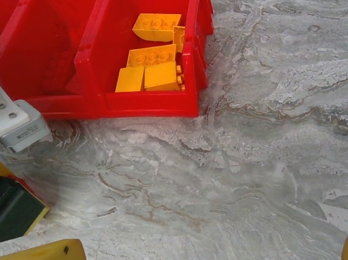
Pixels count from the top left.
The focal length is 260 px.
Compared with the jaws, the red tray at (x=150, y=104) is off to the left.
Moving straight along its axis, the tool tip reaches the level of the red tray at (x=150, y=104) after 0.208 metres.
